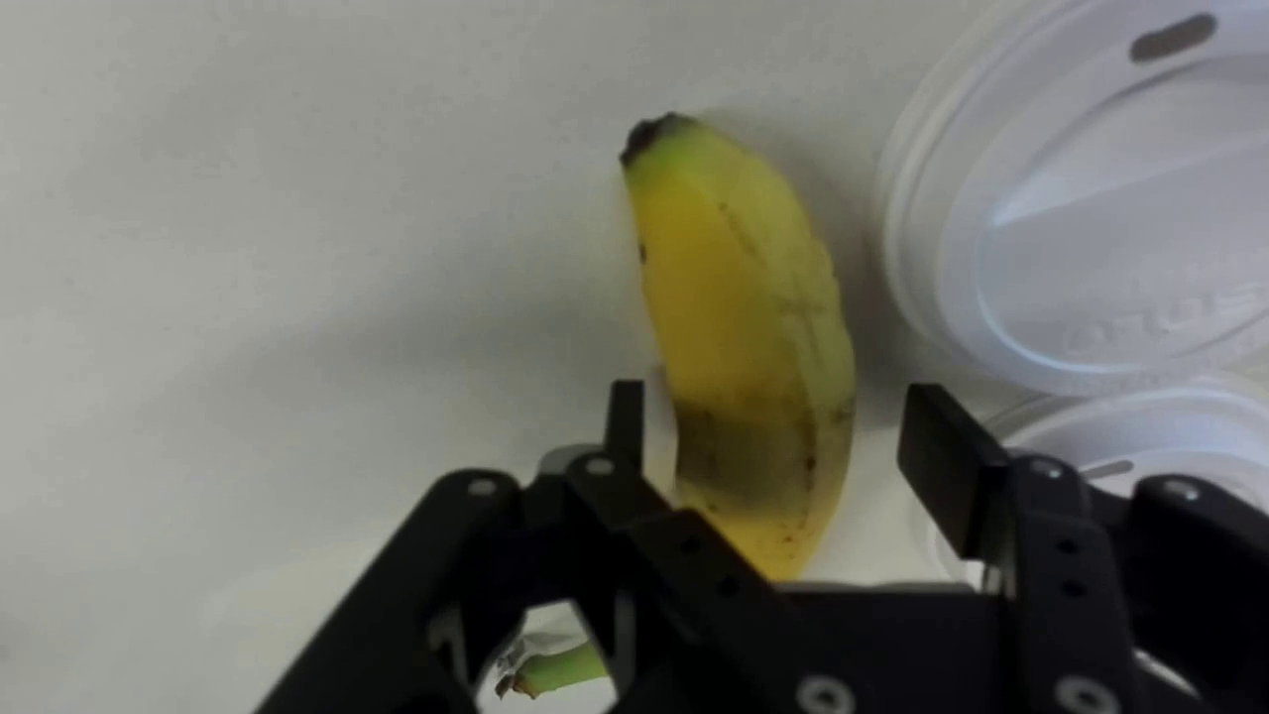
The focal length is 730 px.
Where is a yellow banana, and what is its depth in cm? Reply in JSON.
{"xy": [742, 298], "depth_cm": 12.3}
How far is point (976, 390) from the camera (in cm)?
17.0
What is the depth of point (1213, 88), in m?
0.11
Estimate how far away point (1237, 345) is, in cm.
14.4
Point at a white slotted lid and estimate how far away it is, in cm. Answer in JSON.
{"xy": [1073, 206], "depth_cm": 12.7}
